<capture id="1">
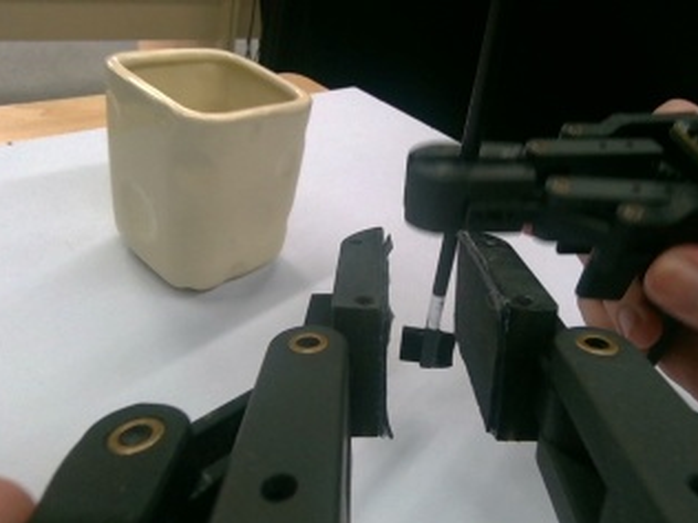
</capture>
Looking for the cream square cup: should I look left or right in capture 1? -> left
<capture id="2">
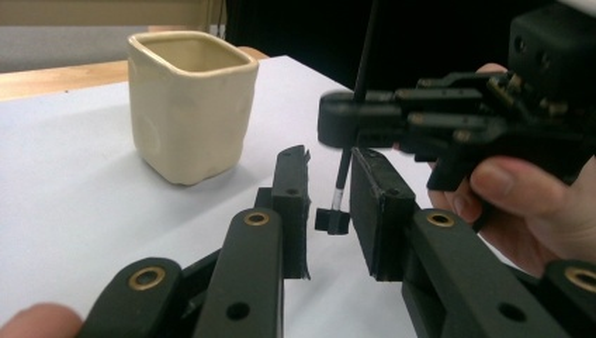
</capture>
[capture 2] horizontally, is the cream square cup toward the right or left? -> left
